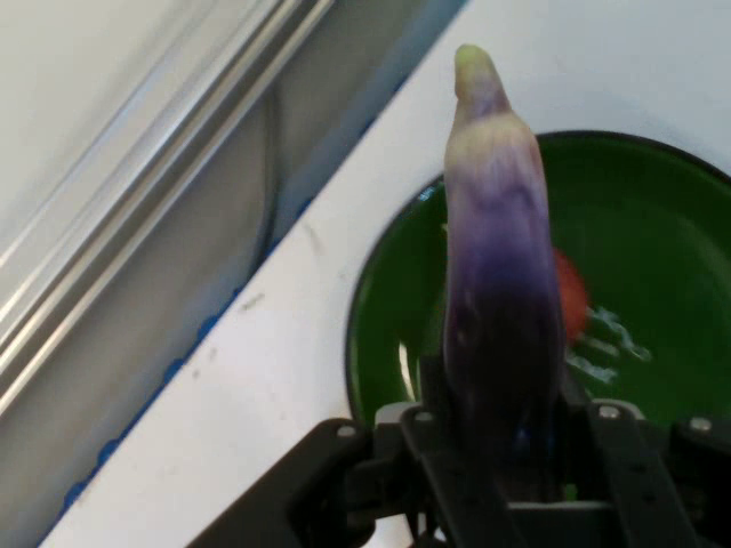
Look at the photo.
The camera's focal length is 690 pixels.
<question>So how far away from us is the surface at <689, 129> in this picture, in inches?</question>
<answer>around 14.8 in</answer>
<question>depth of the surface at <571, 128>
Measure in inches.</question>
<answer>around 15.5 in</answer>
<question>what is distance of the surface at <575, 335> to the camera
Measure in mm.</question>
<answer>around 348 mm</answer>
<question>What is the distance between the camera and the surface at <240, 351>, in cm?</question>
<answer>around 42.1 cm</answer>
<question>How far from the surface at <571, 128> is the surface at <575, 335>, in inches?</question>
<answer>around 4.9 in</answer>
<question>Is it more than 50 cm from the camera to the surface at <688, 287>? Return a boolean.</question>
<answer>false</answer>
